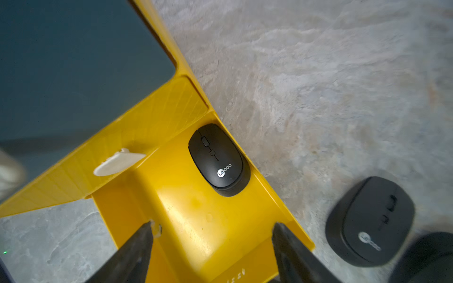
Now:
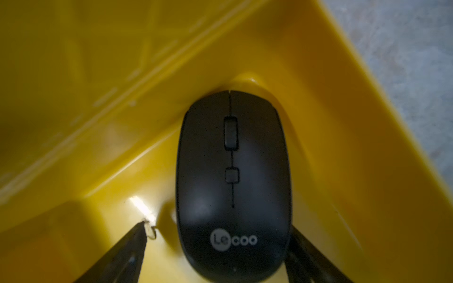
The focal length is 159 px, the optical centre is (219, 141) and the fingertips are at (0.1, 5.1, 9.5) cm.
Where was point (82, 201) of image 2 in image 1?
[135, 170]
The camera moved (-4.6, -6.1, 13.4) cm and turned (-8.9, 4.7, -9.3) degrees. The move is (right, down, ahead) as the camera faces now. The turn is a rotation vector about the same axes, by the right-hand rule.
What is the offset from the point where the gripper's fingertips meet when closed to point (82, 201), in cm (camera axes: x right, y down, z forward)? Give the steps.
Same point in image 1: (135, 170)
Lens distortion: small
Corrected for the turn = (135, 170) rotated by (8.9, -4.7, 9.3) degrees = (117, 130)
Parallax in y = 130 - 201 = -71 px
Pixels from centre = 130 - 141 = -11 px
Depth = (focal length * move down - pixels from centre * move ahead) / parallax = (159 * (-6.1) - (-11) * 13.4) / (-71) = (-969.9 - (-147.4)) / (-71) = -822.5 / (-71) = 11.6 cm
Right of the camera ≈ -10.0 cm
Down from the camera ≈ 4.1 cm
From the fingertips = (right, down, depth) - fingertips = (-10.0, 4.1, 11.6) - (0.1, 5.1, 9.5) = (-10.1, -1.0, 2.1) cm
Would closing now pinch that exact spot? no
